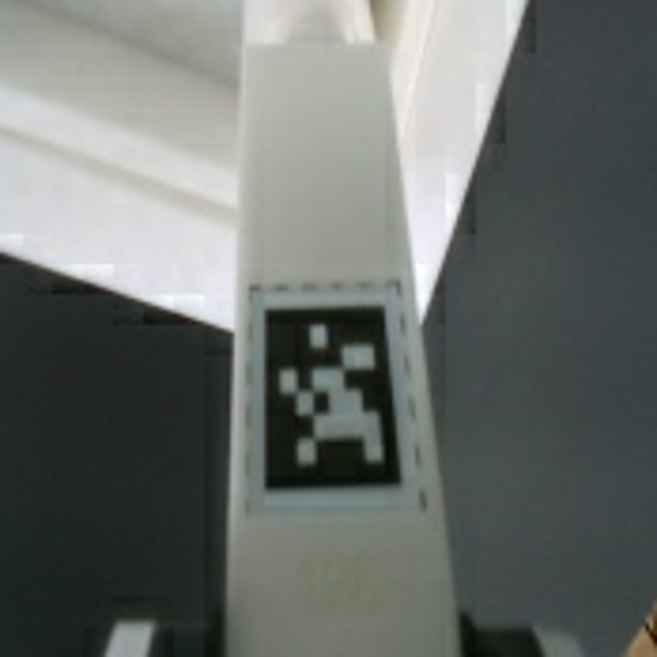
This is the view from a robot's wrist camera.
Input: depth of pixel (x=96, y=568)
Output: Its depth is about 24.9 cm.
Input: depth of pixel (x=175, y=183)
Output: Its depth is about 15.3 cm.
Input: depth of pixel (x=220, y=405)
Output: Its depth is about 22.1 cm.
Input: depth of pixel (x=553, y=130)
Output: Its depth is about 19.1 cm.
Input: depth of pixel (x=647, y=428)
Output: Its depth is about 24.5 cm.
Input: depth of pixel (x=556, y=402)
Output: Its depth is about 23.5 cm.
